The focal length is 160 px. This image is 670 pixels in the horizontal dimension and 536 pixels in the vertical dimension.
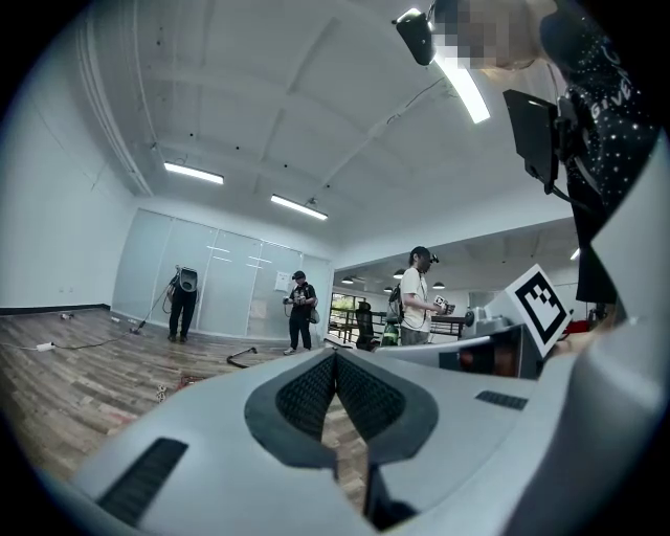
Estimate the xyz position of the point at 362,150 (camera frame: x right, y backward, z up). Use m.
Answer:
(0.528, -2.568, 2.249)

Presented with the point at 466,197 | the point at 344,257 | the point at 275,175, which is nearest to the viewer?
the point at 466,197

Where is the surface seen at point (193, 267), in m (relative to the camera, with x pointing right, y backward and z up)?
(-3.163, -2.832, 0.021)

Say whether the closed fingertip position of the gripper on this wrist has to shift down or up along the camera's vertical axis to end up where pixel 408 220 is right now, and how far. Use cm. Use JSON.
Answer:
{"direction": "up", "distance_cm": 103.5}

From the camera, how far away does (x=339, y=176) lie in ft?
10.724

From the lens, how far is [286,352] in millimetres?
2856

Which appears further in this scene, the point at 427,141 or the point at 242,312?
the point at 242,312

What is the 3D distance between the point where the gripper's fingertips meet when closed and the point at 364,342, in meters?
2.702

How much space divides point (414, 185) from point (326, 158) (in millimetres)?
1947

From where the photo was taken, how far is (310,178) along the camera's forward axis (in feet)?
11.102

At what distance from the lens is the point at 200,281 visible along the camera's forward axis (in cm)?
289.5

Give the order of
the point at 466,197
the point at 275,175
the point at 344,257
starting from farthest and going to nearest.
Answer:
1. the point at 344,257
2. the point at 275,175
3. the point at 466,197

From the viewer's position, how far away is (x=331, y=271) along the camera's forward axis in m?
4.784

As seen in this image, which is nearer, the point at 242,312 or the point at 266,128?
the point at 266,128

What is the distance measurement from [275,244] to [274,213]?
898mm

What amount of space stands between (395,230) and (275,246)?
2.940 m

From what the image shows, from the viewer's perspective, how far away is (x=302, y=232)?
14.464ft

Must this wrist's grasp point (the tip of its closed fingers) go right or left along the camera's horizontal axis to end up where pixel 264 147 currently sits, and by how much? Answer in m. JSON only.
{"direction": "left", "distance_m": 1.371}

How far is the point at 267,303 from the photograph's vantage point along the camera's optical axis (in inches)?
144.72

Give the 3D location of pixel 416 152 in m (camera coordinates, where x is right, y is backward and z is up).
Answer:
(1.523, -2.379, 2.183)

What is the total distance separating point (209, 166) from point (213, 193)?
0.655 m

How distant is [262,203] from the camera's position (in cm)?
386.6

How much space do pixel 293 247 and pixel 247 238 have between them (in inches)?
48.25

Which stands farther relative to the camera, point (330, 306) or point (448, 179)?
point (330, 306)

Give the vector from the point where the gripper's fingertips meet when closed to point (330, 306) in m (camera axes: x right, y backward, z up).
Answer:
(-0.148, -4.548, -1.085)

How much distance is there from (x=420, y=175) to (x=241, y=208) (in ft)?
14.102

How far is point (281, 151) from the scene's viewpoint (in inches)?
105.48
